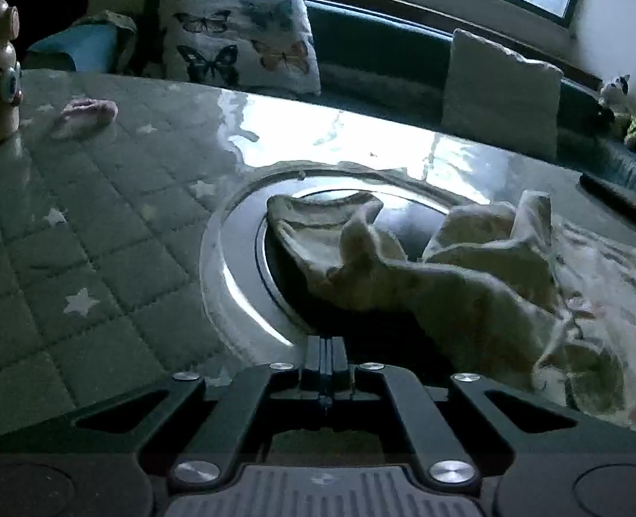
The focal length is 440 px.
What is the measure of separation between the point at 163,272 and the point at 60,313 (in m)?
0.077

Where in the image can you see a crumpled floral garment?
(528, 287)

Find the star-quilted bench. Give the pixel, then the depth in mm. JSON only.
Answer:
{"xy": [28, 240], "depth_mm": 271}

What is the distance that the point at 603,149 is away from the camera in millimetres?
1813

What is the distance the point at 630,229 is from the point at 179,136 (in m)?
0.648

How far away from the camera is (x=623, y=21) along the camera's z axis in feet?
5.914

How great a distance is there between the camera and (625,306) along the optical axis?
1.132 feet

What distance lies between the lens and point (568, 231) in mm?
474

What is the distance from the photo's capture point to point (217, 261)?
30.8cm

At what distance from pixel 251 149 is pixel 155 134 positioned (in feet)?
0.356

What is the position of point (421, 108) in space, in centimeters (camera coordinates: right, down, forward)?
(45.9, -66.6, 183.6)

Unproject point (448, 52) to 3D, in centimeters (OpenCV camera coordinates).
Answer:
(58.1, -91.9, 174.1)

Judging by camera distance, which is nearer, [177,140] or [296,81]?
[177,140]

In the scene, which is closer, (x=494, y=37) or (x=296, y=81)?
(x=296, y=81)

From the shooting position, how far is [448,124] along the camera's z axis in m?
1.780

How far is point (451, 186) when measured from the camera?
495mm

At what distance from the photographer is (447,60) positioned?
1759mm

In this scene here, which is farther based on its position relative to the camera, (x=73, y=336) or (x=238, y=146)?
(x=238, y=146)

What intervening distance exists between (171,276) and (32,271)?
3.93 inches
